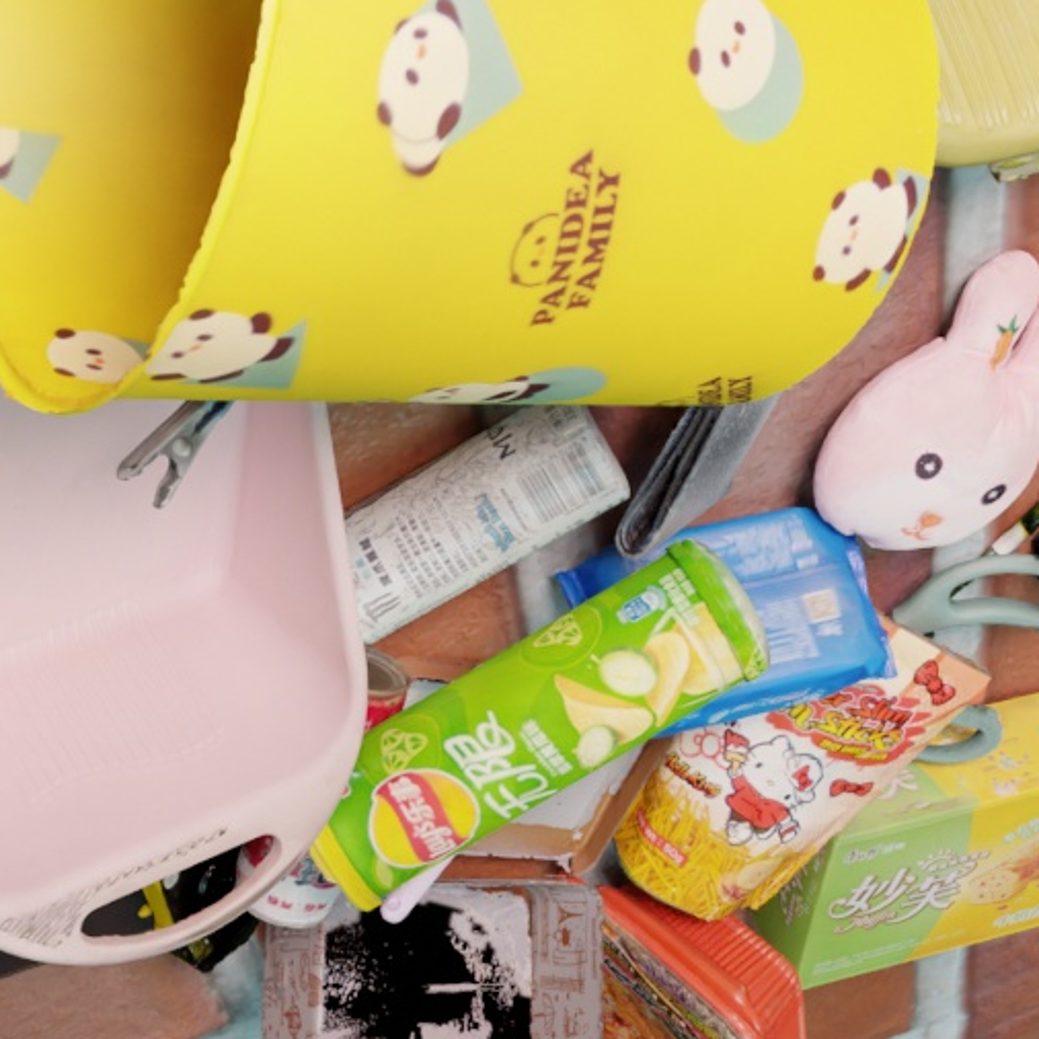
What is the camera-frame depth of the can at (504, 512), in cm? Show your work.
Opposite edges: (353, 579), (604, 436)
Actual span parallel to the image plane ~ 12.8 cm
Span in the image = sqrt((604 - 353)**2 + (579 - 436)**2) = 289 px
Focal length ~ 1880 px
Distance = focal length * actual span / span in the image = 1880 * 12.8 / 289 = 83.3 cm
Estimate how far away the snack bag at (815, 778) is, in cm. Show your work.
Opposite edges: (644, 892), (915, 633)
Actual span parallel to the image plane ~ 20.2 cm
Span in the image = sqrt((915 - 644)**2 + (892 - 633)**2) = 375 px
Distance = focal length * actual span / span in the image = 1880 * 20.2 / 375 = 101.3 cm
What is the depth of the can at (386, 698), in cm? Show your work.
Opposite edges: (401, 665), (281, 927)
Actual span parallel to the image plane ~ 13.8 cm
Span in the image = sqrt((401 - 281)**2 + (927 - 665)**2) = 288 px
Distance = focal length * actual span / span in the image = 1880 * 13.8 / 288 = 90.1 cm
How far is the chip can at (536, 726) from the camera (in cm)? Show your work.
Opposite edges: (313, 863), (740, 590)
Actual span parallel to the image plane ~ 22.6 cm
Span in the image = sqrt((740 - 313)**2 + (863 - 590)**2) = 507 px
Distance = focal length * actual span / span in the image = 1880 * 22.6 / 507 = 83.8 cm
